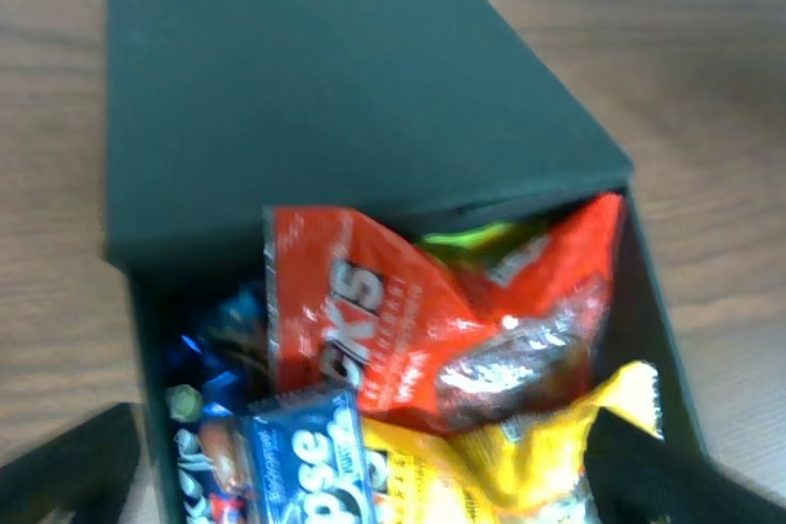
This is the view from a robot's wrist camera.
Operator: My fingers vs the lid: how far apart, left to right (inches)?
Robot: About 0.3 in to the right.
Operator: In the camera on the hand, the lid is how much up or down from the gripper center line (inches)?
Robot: Approximately 1.7 in up.
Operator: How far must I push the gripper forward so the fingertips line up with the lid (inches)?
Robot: The lid is 5.2 in ahead.
